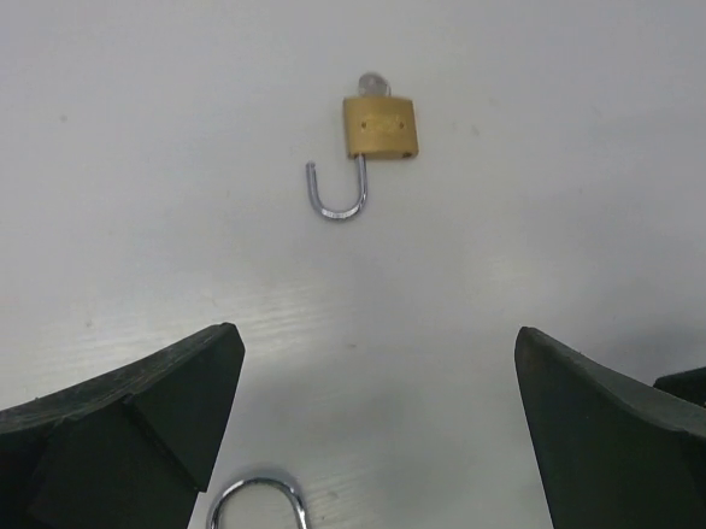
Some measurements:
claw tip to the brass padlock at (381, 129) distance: 19.9 cm
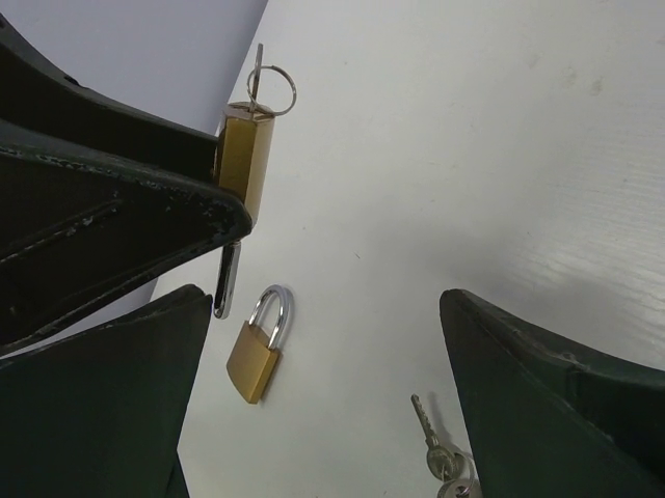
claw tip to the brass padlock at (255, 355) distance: 23.5 cm
